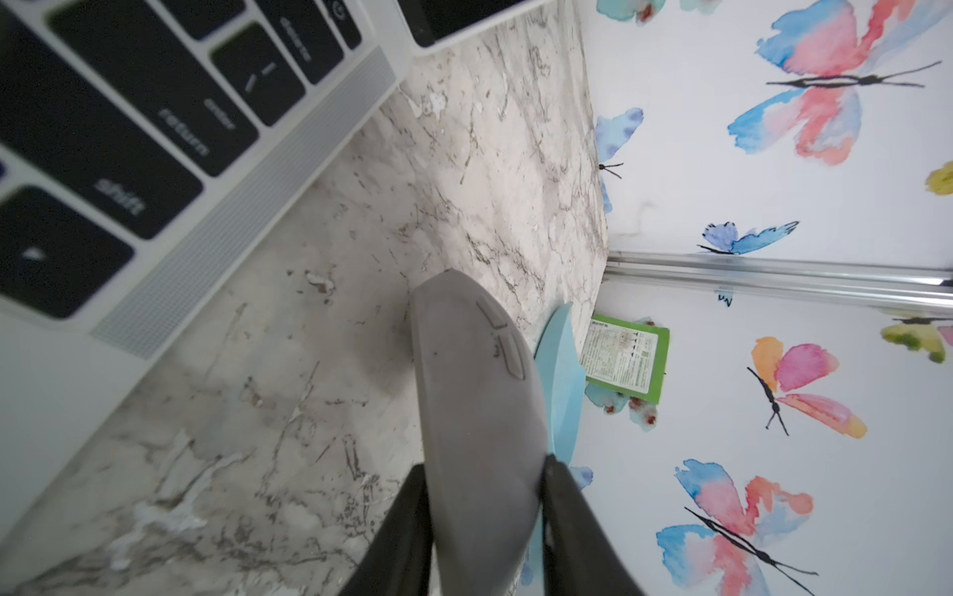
Prompt: How should I move, left or right, to get my gripper in line with the laptop?
Response: left

Prompt: How far ahead along the tool axis is the laptop from the TCP? Answer in meters. Round it.
Response: around 0.02 m

Prompt: Tell me whether the hand should shift up or down, as the wrist camera sees it, to point at the laptop.
Response: up

